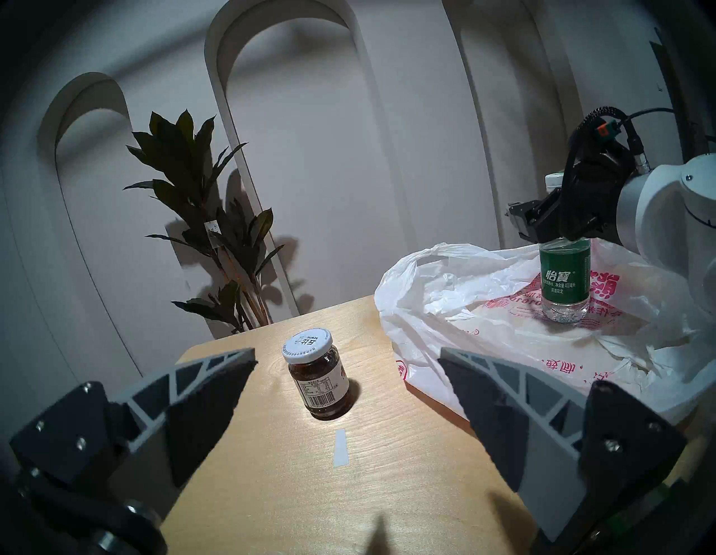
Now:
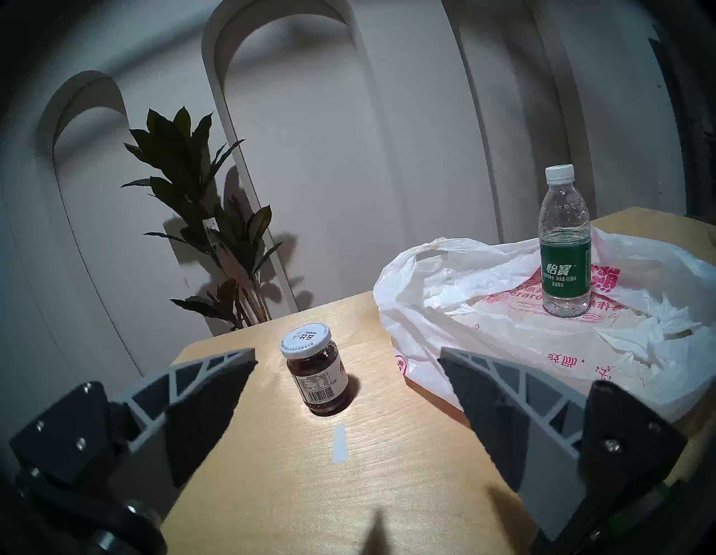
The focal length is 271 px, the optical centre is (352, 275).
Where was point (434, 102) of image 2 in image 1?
[435, 106]
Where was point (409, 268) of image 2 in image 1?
[410, 273]
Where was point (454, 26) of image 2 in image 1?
[455, 30]
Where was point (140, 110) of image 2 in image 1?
[142, 113]
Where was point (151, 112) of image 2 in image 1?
[154, 115]
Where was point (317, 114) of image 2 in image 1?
[319, 118]
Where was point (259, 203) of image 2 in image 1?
[260, 206]
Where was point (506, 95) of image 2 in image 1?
[507, 99]
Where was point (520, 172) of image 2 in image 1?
[520, 176]
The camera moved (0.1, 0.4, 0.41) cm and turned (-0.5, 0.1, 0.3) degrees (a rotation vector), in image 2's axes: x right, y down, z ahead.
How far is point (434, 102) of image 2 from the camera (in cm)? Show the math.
Same point in image 1: (435, 106)
Lens distortion: too large to triangulate
Estimated depth ≈ 133.0 cm
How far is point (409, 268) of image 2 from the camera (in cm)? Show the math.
Same point in image 1: (410, 273)
Lens distortion: small
Corrected for the turn = (410, 273) rotated by (0.5, -0.1, -0.3) degrees = (409, 270)
Disparity in y = 270 − 268 = 2 px, too small to triangulate
Estimated depth ≈ 39.1 cm
